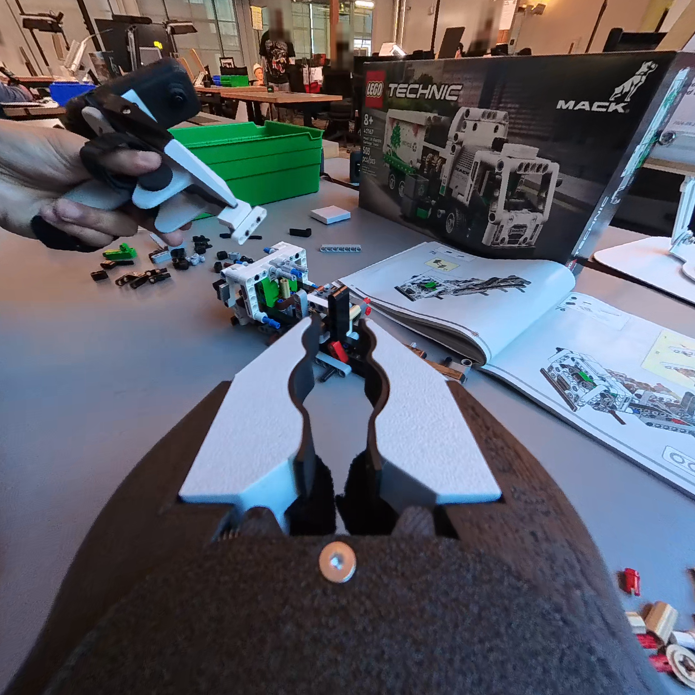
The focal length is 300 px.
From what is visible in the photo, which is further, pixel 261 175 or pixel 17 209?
pixel 261 175

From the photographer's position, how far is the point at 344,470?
185mm

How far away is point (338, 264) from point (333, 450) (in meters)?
0.260

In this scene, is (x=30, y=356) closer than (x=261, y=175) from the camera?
Yes

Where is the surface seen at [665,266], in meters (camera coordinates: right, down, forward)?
(0.386, -0.098, 0.378)

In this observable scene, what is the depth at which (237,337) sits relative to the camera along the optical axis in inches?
10.99

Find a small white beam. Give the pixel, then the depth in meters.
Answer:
(244, 224), 0.249 meters

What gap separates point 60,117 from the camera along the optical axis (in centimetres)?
26.9

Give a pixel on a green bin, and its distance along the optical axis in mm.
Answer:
[262,162], 518 mm

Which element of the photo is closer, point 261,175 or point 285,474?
point 285,474

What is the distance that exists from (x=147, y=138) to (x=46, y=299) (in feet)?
0.718

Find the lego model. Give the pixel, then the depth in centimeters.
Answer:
(272, 290), 26.1 centimeters

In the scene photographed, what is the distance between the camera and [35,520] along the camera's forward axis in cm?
16.1

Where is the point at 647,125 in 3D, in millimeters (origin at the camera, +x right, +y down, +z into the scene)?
(246, -181, 257)

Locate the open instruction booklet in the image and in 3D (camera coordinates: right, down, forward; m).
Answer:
(490, 300), at (0.130, -0.042, 0.281)

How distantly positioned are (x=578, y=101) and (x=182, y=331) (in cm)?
40.8

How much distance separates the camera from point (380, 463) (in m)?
0.070

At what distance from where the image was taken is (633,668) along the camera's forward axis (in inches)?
1.65

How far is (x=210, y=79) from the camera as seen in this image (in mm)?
3773

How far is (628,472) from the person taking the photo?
18.6 cm

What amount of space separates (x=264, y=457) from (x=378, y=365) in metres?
0.047

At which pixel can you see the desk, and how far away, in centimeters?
[78,362], 25.1 centimeters
